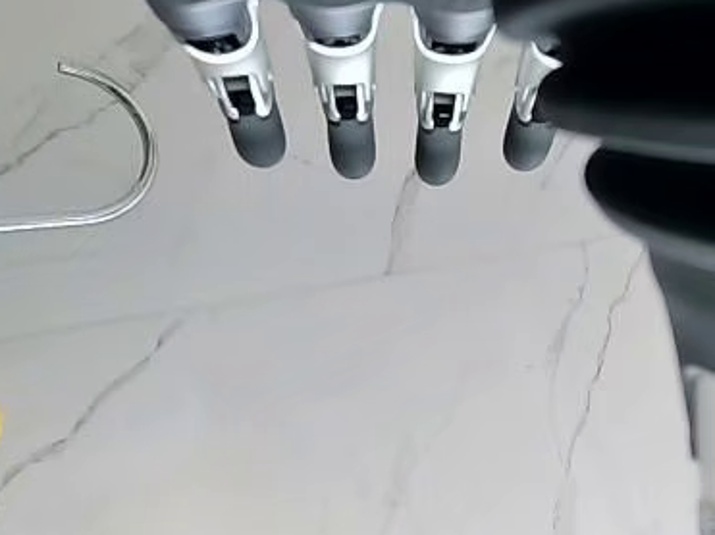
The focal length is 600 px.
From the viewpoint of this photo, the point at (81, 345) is 87 centimetres away.
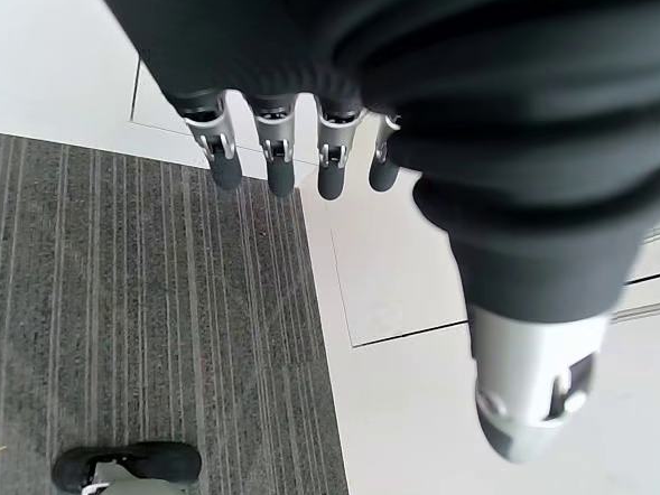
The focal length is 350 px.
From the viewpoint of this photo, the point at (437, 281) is 52 centimetres away.
